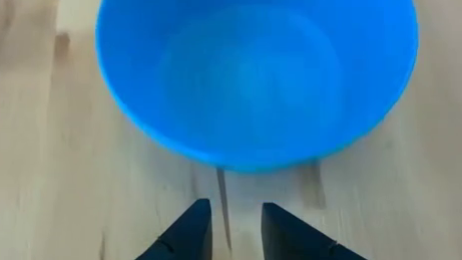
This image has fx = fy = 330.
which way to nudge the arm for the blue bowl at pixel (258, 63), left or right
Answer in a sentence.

The blue bowl at pixel (258, 63) is positioned to the gripper's right.

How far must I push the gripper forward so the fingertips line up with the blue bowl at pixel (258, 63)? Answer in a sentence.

The gripper's remaining advance to be level with the blue bowl at pixel (258, 63) is 2.8 in.

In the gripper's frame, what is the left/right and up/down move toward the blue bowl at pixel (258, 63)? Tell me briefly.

It's 0.5 in right and 1.8 in up.

